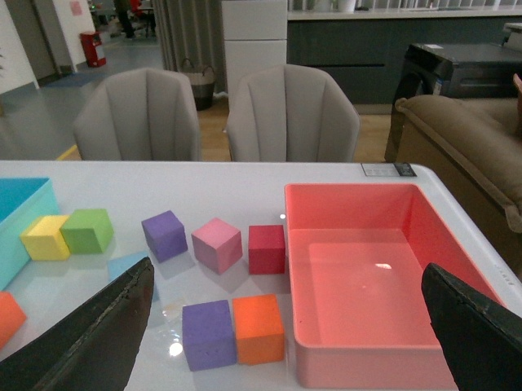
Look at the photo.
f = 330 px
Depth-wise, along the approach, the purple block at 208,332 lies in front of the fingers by 18.5 centimetres.
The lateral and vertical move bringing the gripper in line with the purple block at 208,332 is 7.3 centimetres left and 27.1 centimetres down.
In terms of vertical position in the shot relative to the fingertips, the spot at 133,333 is further down.
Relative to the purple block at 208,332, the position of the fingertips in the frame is higher.
